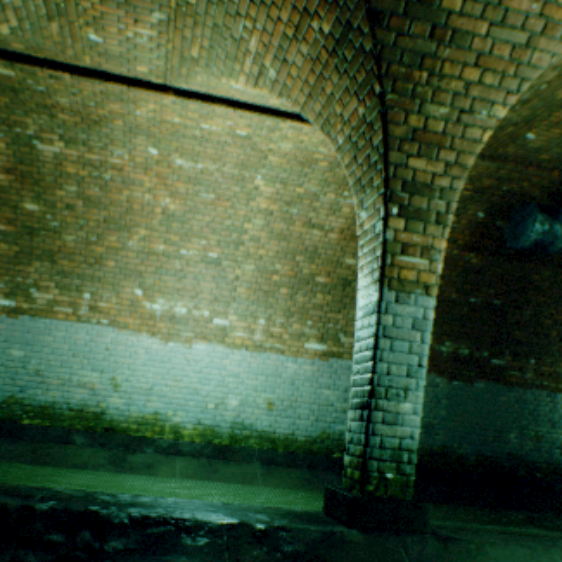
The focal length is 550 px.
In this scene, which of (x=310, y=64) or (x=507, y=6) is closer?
(x=507, y=6)

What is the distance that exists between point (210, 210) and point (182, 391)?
2847mm

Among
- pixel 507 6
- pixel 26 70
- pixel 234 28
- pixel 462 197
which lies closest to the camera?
pixel 507 6

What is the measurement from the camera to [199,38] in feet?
19.2

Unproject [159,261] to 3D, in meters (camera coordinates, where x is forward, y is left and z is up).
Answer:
(8.81, 1.93, 0.24)

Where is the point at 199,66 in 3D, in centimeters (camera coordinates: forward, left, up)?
(623, 87, 215)

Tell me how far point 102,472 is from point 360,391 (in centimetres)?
467

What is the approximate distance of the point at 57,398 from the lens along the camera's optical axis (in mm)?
8139

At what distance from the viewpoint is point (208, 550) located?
10.5ft

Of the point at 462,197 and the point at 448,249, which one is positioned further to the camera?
the point at 448,249

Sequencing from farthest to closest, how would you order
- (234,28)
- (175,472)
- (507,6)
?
1. (175,472)
2. (234,28)
3. (507,6)

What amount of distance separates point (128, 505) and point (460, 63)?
3946mm

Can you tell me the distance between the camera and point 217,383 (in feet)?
28.8

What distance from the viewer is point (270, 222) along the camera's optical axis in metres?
8.88

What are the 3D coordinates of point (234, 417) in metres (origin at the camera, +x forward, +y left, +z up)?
(8.74, 0.77, -2.26)

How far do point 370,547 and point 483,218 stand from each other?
21.8ft

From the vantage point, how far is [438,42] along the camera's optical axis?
4.34 meters

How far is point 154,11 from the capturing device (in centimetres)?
565

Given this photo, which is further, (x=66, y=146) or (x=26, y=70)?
(x=66, y=146)

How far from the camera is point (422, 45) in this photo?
4.33 meters

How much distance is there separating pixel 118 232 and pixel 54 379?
2.47 meters

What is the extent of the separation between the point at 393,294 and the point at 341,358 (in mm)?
5197

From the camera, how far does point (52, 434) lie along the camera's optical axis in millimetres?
7904
